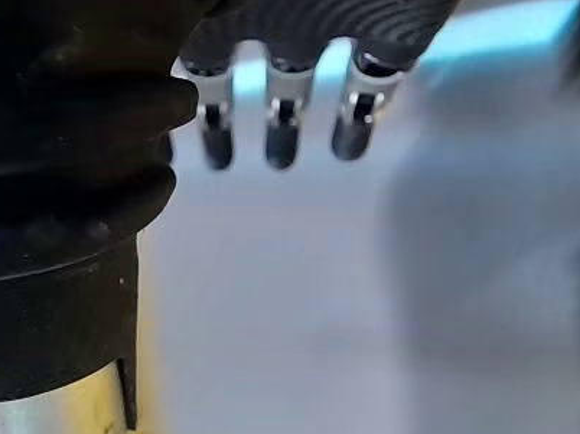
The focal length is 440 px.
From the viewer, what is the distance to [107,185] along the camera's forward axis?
63 millimetres

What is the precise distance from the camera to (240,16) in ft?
0.27

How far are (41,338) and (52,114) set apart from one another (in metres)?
0.04

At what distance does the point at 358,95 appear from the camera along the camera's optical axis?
146mm

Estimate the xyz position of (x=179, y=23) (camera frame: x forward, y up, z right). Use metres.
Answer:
(0.060, 0.027, -0.015)

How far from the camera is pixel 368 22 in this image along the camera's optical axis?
0.290 ft

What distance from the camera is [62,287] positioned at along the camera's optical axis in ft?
0.21

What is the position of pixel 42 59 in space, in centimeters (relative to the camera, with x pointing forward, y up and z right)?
(4.7, 1.8, -2.9)

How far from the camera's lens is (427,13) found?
0.282 ft

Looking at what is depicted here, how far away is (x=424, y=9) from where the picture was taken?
0.275ft

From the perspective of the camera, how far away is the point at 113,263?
2.74 inches

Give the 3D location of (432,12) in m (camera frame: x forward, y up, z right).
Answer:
(0.086, 0.038, 0.026)

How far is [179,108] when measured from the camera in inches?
2.53
